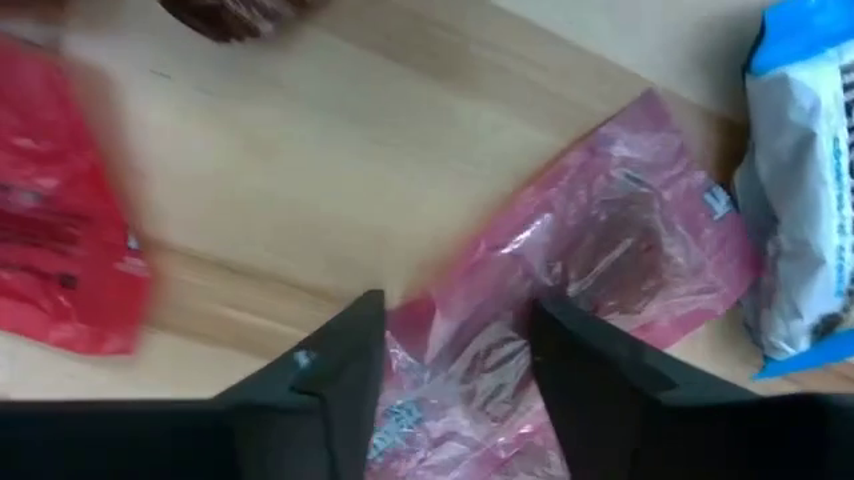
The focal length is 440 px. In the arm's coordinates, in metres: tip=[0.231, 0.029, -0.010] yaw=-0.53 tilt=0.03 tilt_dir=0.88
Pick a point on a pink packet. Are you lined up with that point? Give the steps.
Pink packet: at (602, 267)
Where the gripper would land: (468, 311)
Offset right in the picture ~ 0.033 m
Offset up in the picture ~ 0.011 m
Picture right, in the arm's axes = (cos(yaw), sin(yaw)) = (cos(-0.53), sin(-0.53)) = (0.863, -0.506)
Picture up, in the arm's axes = (-sin(yaw), cos(yaw)) = (0.506, 0.863)
Move = offset right * picture right + offset up * picture up = 0.033 * (0.863, -0.506) + 0.011 * (0.506, 0.863) = (0.034, -0.007) m
Goal = tip + move = (0.231, 0.029) + (0.034, -0.007) = (0.265, 0.022) m
Distance to move = sqrt(0.034**2 + (-0.007)**2) = 0.035 m
Lined up (within 0.02 m)? 0.035 >= 0.02, so no
